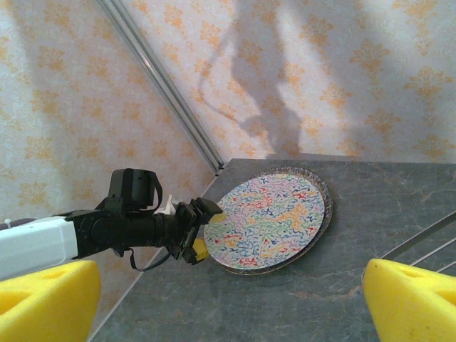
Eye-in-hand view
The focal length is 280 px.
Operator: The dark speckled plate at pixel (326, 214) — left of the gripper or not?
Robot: no
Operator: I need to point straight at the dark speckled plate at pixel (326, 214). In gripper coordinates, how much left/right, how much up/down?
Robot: right 17.4 cm; down 22.3 cm
